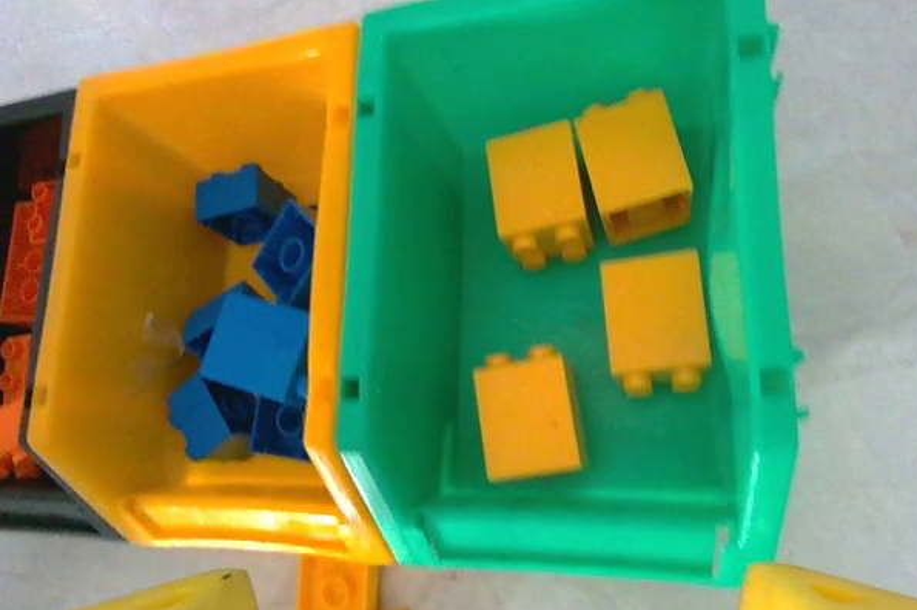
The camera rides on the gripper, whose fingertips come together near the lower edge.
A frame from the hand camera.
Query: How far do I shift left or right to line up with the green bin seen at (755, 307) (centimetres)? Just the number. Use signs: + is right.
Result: 6.4
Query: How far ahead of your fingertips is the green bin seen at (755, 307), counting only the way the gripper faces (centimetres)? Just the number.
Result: 7.1
